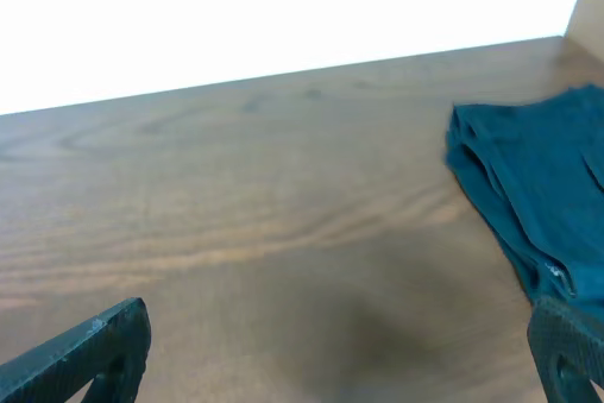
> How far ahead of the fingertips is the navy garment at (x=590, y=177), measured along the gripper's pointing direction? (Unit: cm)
around 27.9 cm
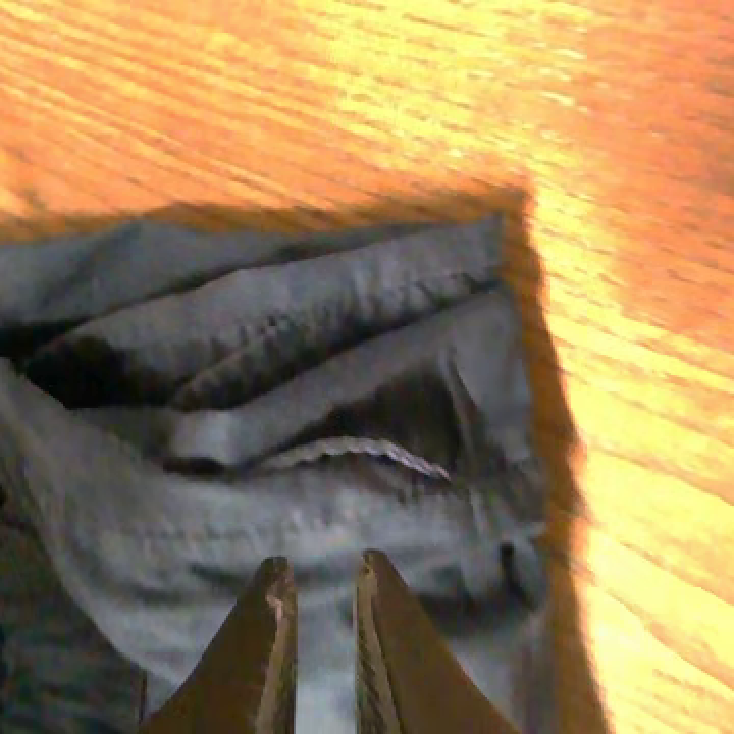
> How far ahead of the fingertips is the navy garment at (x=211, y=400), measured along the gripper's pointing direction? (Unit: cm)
around 11.2 cm
